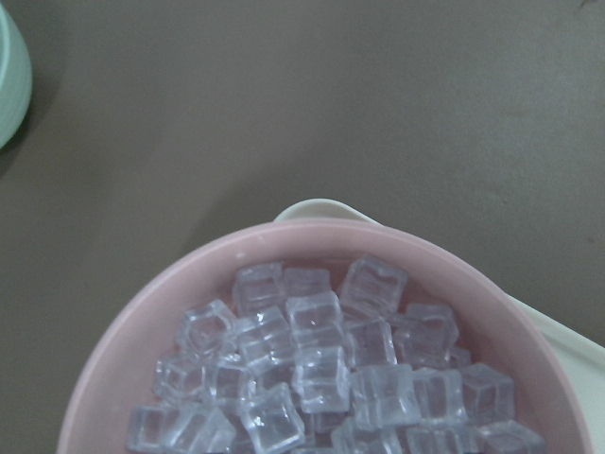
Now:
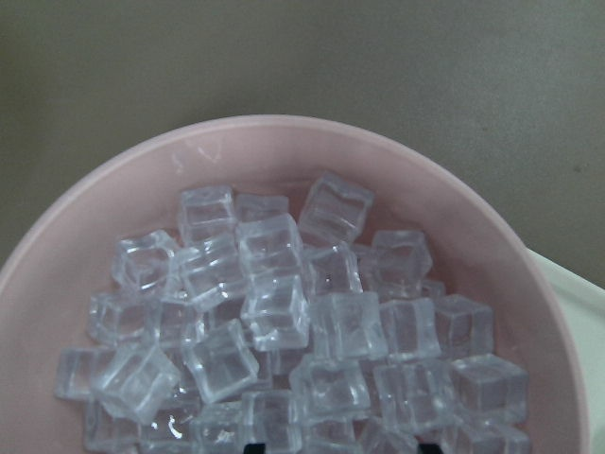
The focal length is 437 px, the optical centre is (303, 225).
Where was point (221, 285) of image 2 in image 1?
[272, 352]
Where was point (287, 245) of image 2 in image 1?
[332, 321]
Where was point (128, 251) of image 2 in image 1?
[190, 319]
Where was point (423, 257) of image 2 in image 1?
[451, 329]
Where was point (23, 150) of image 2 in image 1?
[89, 216]
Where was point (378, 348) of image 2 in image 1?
[412, 414]
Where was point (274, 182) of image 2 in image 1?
[318, 259]
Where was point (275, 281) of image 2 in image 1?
[320, 352]
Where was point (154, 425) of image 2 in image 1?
out of view
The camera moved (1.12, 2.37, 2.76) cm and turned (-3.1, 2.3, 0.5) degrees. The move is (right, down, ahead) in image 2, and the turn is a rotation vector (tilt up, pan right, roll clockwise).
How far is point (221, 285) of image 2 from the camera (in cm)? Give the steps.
Same point in image 1: (272, 352)
Lens distortion: small
With the camera's turn undone = (272, 352) rotated by (3.1, -2.3, -0.5) degrees = (256, 327)
Disparity in y = 327 - 285 = 42 px
Pixels from centre = 327 - 225 = 102 px
Depth = (focal length * move down - pixels from centre * move ahead) / disparity = (437 * 2.37 - 102 * 2.76) / 42 = (1035.69 - 281.52) / 42 = 754.17 / 42 = 18.0 cm
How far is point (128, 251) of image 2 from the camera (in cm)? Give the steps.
Same point in image 1: (190, 319)
Lens distortion: small
With the camera's turn undone = (190, 319) rotated by (3.1, -2.3, -0.5) degrees = (173, 296)
Disparity in x = 173 - 128 = 45 px
Pixels from centre = 173 - 303 = -130 px
Depth = (focal length * move right - pixels from centre * move ahead) / disparity = (437 * 1.12 - (-130) * 2.76) / 45 = (489.44 - (-358.8)) / 45 = 848.24 / 45 = 18.8 cm
